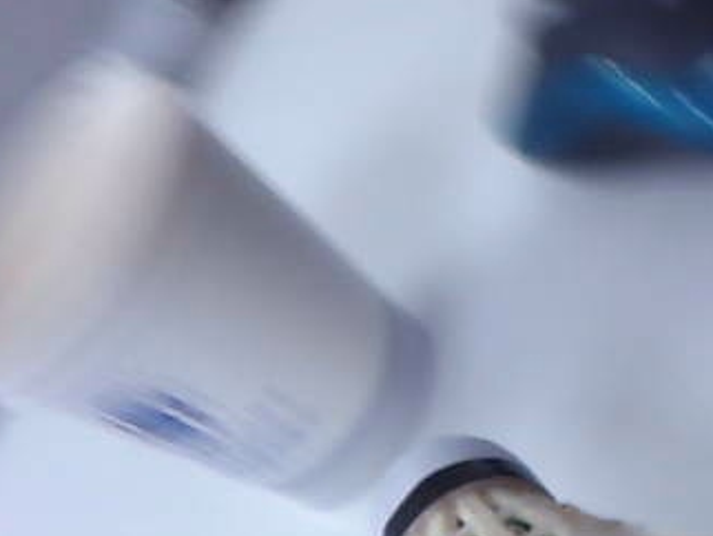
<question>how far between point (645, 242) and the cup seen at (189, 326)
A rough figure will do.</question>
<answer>~11 cm</answer>
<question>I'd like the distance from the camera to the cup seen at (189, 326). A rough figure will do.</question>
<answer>Approximately 19 cm.</answer>
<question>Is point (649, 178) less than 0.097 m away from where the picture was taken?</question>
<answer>no</answer>
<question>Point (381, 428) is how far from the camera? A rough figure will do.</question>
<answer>Roughly 23 cm from the viewpoint.</answer>
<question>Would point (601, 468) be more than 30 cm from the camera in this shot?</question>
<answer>no</answer>
